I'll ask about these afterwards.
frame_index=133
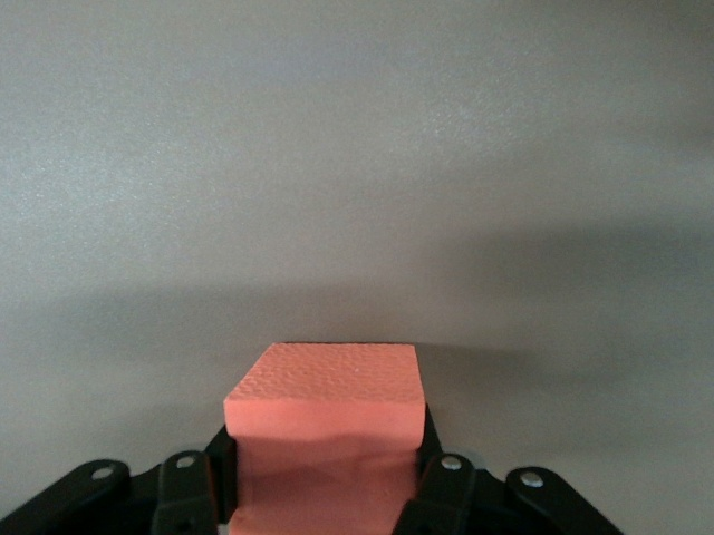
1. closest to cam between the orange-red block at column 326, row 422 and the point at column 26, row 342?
The orange-red block at column 326, row 422
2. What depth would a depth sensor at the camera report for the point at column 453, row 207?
Around 0.171 m
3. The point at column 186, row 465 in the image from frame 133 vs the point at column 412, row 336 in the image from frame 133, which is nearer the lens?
The point at column 186, row 465 in the image from frame 133
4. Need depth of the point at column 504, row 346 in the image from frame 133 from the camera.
Around 0.179 m
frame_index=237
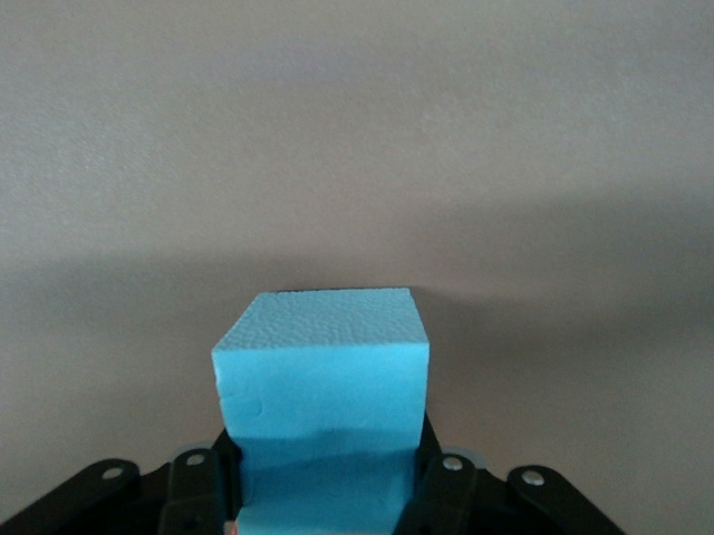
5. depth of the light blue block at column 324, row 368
Around 0.119 m
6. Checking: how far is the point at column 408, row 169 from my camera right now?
Around 0.167 m
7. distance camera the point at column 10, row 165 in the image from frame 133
Around 0.173 m
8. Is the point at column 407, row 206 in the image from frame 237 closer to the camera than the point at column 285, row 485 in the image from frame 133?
No
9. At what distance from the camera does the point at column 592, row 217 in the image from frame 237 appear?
Around 0.172 m
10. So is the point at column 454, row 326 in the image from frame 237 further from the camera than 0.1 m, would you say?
Yes
